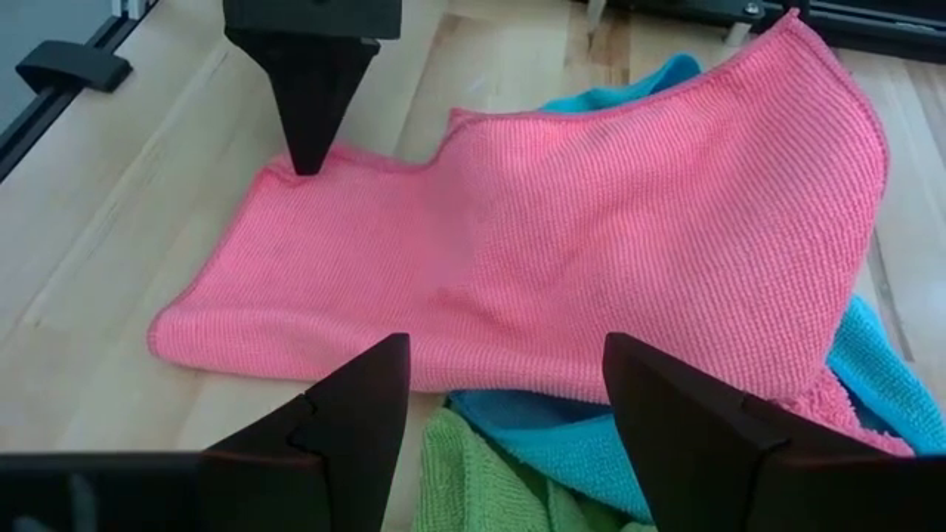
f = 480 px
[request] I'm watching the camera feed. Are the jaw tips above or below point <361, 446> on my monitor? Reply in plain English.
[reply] In the photo, the jaw tips are above point <361, 446>.
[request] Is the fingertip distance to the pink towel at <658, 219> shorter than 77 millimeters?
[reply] no
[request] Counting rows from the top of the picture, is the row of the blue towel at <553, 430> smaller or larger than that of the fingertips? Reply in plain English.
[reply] The row number is larger for the blue towel at <553, 430>.
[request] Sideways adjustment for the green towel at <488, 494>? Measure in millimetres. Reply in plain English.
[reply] The left/right displacement of the green towel at <488, 494> relative to the tool tip is 4 millimeters to the left.
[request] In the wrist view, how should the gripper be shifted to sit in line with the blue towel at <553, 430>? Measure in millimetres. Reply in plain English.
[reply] Getting the TCP in line with the blue towel at <553, 430> takes 20 millimeters to the right and 60 millimeters down.
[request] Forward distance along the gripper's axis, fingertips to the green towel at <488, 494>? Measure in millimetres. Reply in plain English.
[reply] Counting only the direction the gripper points, the green towel at <488, 494> is ahead of the jaw tips by 29 millimeters.
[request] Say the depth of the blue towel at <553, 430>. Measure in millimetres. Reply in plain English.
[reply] The blue towel at <553, 430> has a depth from the camera of 173 millimeters.
